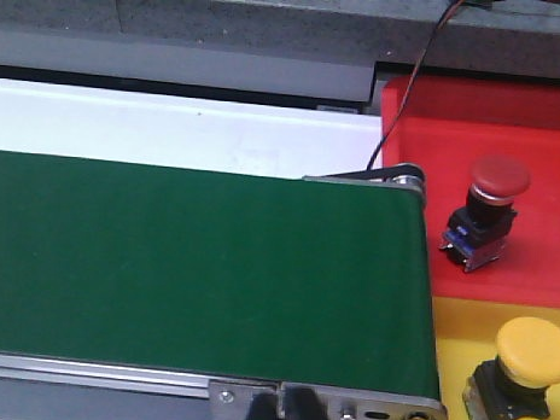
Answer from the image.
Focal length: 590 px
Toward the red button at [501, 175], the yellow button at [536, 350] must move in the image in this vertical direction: up.
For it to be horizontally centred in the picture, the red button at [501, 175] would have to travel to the left.
